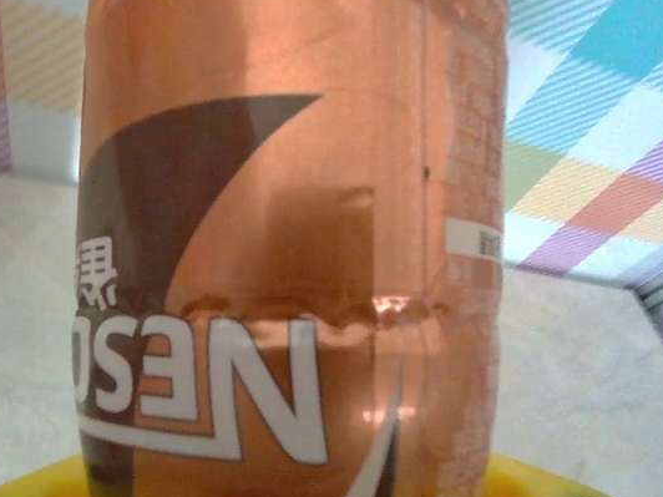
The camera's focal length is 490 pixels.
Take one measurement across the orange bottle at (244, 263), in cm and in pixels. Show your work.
Real size ~ 5.7 cm
Edges: (76, 260), (500, 269)
Apparent size = sqrt((500 - 76)**2 + (269 - 260)**2) = 424 px
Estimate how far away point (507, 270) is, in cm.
63.0
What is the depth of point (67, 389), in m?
0.36
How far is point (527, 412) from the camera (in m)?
0.50
